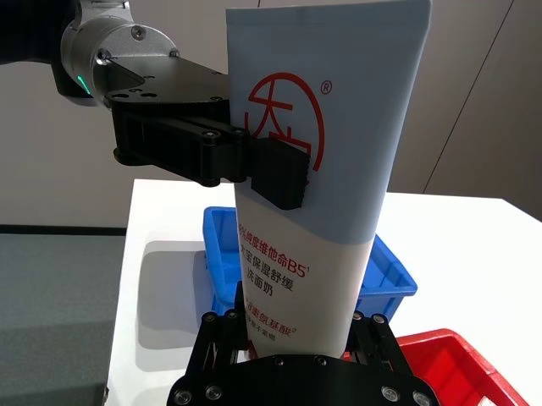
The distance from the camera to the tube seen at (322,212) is 10.2 centimetres.
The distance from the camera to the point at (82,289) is 119.6 centimetres.
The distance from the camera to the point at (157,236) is 50.5 centimetres.
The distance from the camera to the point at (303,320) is 12.1 centimetres.
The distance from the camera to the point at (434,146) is 159.5 centimetres.
